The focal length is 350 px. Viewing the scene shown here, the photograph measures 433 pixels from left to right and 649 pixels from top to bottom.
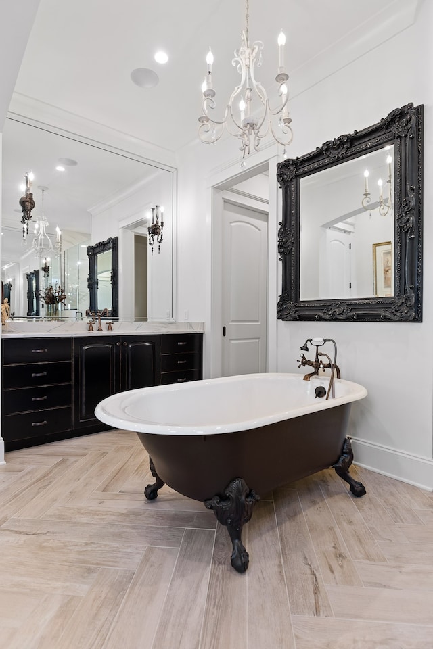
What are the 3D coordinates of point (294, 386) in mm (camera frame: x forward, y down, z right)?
(2439, 426, 538)

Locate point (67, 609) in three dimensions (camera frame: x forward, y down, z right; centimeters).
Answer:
(119, 95, -50)

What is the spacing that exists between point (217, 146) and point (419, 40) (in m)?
1.89

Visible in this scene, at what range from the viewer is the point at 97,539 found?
61.8 inches

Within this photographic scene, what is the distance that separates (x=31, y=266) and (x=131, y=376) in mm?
1269

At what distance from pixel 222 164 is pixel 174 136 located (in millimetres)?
672

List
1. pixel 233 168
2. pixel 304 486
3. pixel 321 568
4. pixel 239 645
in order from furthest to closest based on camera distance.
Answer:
pixel 233 168 → pixel 304 486 → pixel 321 568 → pixel 239 645

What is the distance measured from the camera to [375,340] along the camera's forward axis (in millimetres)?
2328

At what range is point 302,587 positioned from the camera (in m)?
1.29

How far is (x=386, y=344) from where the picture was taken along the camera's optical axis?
2266mm

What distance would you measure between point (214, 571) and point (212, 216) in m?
3.02

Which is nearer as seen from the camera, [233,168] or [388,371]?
[388,371]

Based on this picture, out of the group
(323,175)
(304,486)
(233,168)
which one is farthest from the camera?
(233,168)

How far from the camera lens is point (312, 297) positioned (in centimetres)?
271

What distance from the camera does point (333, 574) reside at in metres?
1.36

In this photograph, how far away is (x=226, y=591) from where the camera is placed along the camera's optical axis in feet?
4.17

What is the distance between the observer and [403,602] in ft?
4.04

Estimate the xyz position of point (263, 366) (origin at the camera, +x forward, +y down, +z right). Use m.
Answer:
(4.14, 0.49, 0.55)

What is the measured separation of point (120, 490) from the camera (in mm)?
2031

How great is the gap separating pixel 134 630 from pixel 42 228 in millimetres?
2949

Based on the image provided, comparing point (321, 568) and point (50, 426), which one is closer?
point (321, 568)

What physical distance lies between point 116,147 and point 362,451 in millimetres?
3501

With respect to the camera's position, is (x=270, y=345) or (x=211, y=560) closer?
(x=211, y=560)
